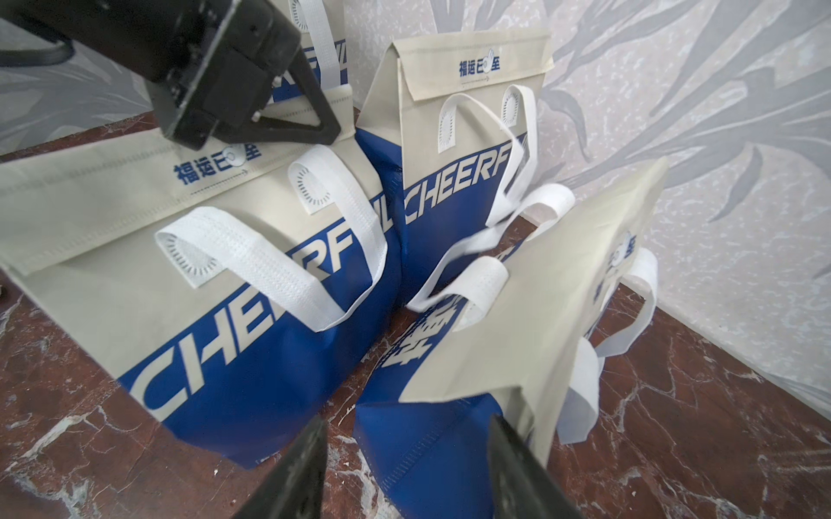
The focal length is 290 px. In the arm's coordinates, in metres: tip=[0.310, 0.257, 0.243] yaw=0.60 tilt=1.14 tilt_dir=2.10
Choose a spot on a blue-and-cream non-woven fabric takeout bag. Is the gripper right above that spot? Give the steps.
Blue-and-cream non-woven fabric takeout bag: pixel (448, 114)
Going straight down, the gripper lands at: (367, 481)
Error right in the image ~ 0.032 m
Error up in the image ~ 0.202 m
Image right, in the arm's axes = (cos(yaw), sin(yaw)) = (cos(0.60), sin(0.60)) = (0.825, 0.565)
Image up, in the arm's axes = (-sin(yaw), cos(yaw)) = (-0.565, 0.825)
Move = error right * image right + error up * image up = 0.032 * (0.825, 0.565) + 0.202 * (-0.565, 0.825) = (-0.088, 0.185) m
New position = tip + move = (0.310, 0.257) + (-0.088, 0.185) = (0.222, 0.442) m
Distance to move = sqrt((-0.088)**2 + 0.185**2) = 0.205 m
Lined up (within 0.02 m)? 0.205 >= 0.02, so no
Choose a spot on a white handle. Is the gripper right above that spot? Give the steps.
White handle: pixel (206, 242)
Going straight down, the gripper lands at: (367, 481)
Error right in the image ~ -0.099 m
Error up in the image ~ 0.076 m
Image right, in the arm's axes = (cos(yaw), sin(yaw)) = (cos(0.60), sin(0.60)) = (0.825, 0.565)
Image up, in the arm's axes = (-sin(yaw), cos(yaw)) = (-0.565, 0.825)
Move = error right * image right + error up * image up = -0.099 * (0.825, 0.565) + 0.076 * (-0.565, 0.825) = (-0.125, 0.007) m
New position = tip + move = (0.310, 0.257) + (-0.125, 0.007) = (0.185, 0.264) m
Distance to move = sqrt((-0.125)**2 + 0.007**2) = 0.125 m
Lined up (within 0.02 m)? 0.125 >= 0.02, so no
